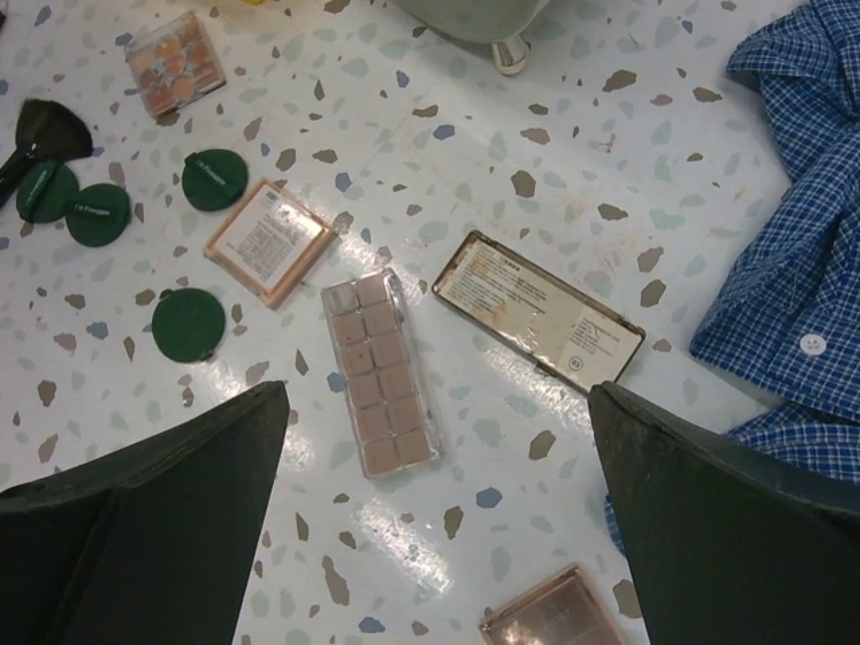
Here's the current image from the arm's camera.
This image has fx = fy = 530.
### If a vertical line swept across the image from right to left, which would it hit last: the palette at 366,308 or the round green disc at 190,321?
the round green disc

### Cutting the photo along a vertical line between the round green disc at 190,321 and the palette at 366,308, which half, right or left, would the palette at 366,308 end up in?
right

